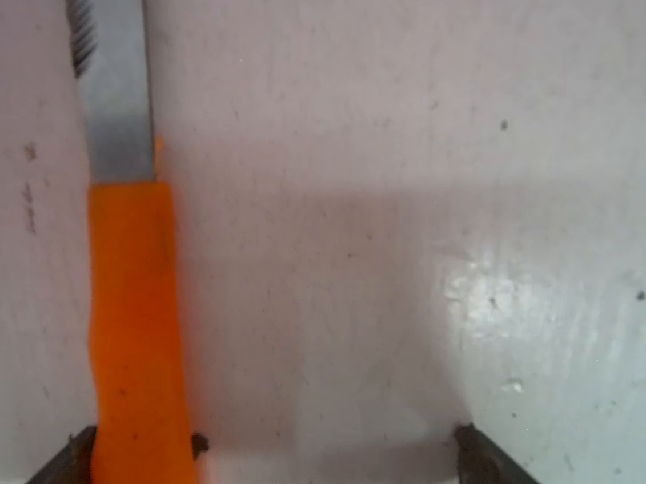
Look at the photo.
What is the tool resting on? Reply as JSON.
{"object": "orange-handled tool", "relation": "on", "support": "pale, speckled surface"}
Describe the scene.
A tool with an orange handle and a grey metal part with serrations lies on a pale, speckled surface. Dark gripper tips show at the bottom edge, and light reflects off the surface on the right. The picture is somewhat blurry.
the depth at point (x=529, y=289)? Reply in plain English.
The depth of point (x=529, y=289) is 0.088 metres.
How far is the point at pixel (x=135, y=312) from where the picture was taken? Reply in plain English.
From the lens, the point at pixel (x=135, y=312) is about 0.076 metres away.
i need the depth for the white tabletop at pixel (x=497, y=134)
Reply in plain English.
The white tabletop at pixel (x=497, y=134) sits 0.077 metres from the camera.
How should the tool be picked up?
Grip it by the handle and keep clear of the serrated metal part.
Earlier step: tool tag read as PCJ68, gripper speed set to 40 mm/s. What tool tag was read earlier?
PCJ68
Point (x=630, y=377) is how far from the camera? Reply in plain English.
From where the picture was taken, point (x=630, y=377) is about 0.097 metres away.
